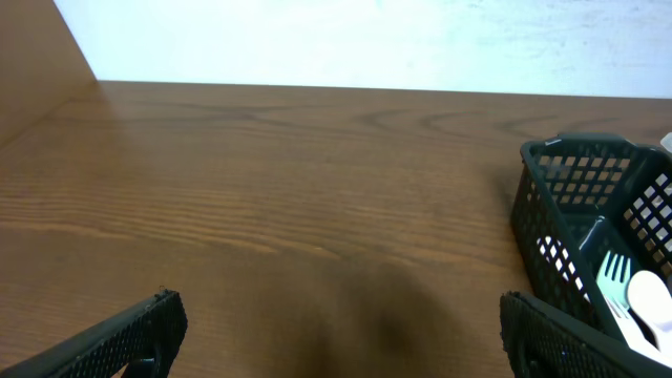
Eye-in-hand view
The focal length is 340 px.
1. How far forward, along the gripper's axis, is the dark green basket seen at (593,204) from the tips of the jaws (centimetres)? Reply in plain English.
Depth-wise, along the approach, the dark green basket seen at (593,204) lies in front of the fingers by 23.3 cm.
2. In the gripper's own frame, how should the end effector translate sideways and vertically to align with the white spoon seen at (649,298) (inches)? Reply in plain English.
Aligning the claw with the white spoon seen at (649,298) in the end effector's frame takes 10.0 in to the right and 5.0 in down.
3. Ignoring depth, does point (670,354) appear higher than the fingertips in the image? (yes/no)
No.
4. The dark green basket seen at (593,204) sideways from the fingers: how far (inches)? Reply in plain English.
Seen from the wrist camera, the dark green basket seen at (593,204) is offset from the fingertips by 10.2 in to the right.
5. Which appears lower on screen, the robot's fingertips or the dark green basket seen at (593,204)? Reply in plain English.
In the frame, the robot's fingertips appear lower than the dark green basket seen at (593,204).
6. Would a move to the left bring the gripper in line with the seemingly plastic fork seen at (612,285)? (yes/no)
No.
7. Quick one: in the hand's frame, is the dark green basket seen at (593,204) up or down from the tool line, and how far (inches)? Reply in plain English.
For the arm to point straight at the dark green basket seen at (593,204), its up/down shift in the gripper's own frame is 3.6 in down.
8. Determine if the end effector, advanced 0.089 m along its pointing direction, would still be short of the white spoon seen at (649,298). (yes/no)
Yes.
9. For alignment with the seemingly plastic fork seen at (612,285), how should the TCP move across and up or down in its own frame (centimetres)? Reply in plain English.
The in-plane displacement from the gripper axis to the seemingly plastic fork seen at (612,285) amounts to 23.6 cm to the right and 12.9 cm down.
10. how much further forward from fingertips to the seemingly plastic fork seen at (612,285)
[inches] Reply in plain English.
Only counting the approach direction, the seemingly plastic fork seen at (612,285) is forward of the fingertip plane by 6.1 in.
